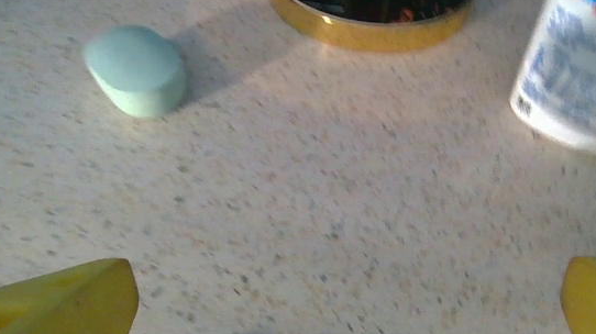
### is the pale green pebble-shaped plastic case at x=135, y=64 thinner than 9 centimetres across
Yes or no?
yes

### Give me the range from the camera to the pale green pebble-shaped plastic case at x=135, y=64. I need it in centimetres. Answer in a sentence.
Along the camera's viewing axis, the pale green pebble-shaped plastic case at x=135, y=64 is 22.0 centimetres out.

